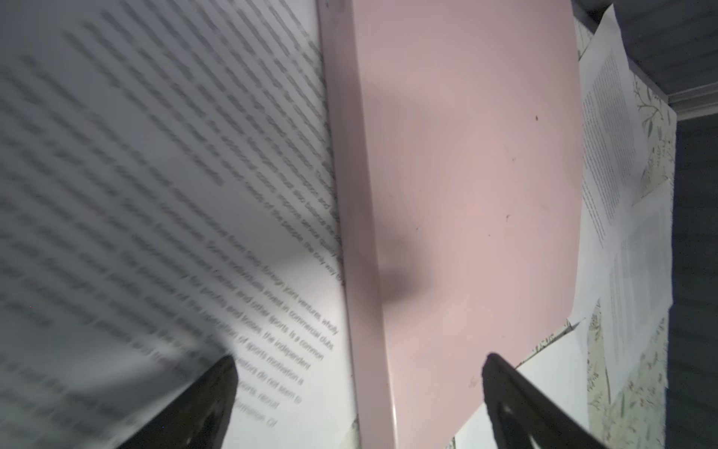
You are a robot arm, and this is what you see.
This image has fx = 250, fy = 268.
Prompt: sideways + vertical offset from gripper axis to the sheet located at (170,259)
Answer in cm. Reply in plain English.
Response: Shift 6.7 cm to the left and 3.7 cm up.

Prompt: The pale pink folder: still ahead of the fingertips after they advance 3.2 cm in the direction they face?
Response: yes

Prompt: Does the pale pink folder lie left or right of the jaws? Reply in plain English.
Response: Confirmed: right.

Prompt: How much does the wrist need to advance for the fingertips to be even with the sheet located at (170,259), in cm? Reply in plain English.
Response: Around 1.5 cm to go.

